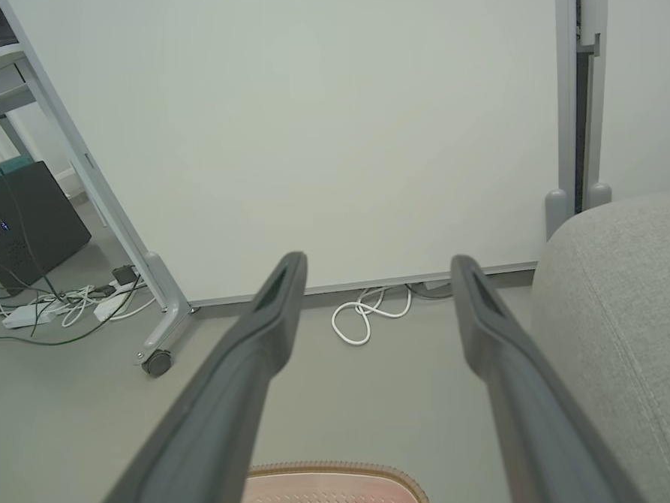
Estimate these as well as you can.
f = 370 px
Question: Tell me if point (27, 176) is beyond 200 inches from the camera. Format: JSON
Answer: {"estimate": false}

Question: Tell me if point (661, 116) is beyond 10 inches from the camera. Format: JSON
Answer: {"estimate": true}

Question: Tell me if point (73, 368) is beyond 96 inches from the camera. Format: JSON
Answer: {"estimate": false}

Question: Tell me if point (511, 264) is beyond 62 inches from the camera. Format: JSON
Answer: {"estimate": false}

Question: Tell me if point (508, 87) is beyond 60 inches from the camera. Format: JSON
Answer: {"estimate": false}

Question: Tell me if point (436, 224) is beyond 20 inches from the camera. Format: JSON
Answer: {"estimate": true}

